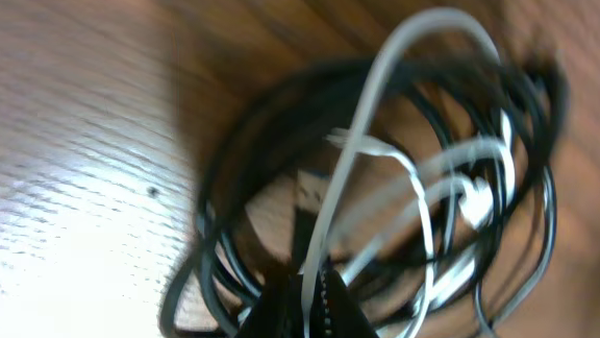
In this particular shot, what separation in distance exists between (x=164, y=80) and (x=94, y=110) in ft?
0.070

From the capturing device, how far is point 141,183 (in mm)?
109

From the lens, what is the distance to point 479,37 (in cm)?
12.2

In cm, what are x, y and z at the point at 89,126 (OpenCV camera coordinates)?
(-6.1, -1.2, 9.9)

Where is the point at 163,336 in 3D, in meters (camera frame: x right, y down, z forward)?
(-0.053, 0.065, 0.131)

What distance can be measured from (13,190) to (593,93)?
0.730ft

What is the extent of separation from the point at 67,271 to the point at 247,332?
8.5 cm

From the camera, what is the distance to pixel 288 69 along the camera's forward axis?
0.108 m

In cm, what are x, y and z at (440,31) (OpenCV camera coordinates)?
(4.9, -4.8, 11.7)

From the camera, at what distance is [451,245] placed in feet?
0.492

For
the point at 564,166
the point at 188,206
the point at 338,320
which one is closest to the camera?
the point at 338,320

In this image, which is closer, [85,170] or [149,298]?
[85,170]

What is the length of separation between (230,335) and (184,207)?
0.056 meters

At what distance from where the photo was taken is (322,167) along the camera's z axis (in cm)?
12.4

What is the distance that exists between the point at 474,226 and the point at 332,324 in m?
0.112

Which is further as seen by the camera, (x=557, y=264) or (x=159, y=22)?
(x=557, y=264)

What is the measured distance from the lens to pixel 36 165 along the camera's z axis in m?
0.099

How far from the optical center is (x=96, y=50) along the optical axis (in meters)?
0.093

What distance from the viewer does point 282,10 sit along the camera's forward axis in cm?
10.2

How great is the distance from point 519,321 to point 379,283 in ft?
0.353

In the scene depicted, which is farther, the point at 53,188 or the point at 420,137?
the point at 420,137

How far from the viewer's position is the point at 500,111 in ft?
0.427

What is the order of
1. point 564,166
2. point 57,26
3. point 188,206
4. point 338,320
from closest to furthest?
1. point 338,320
2. point 57,26
3. point 188,206
4. point 564,166
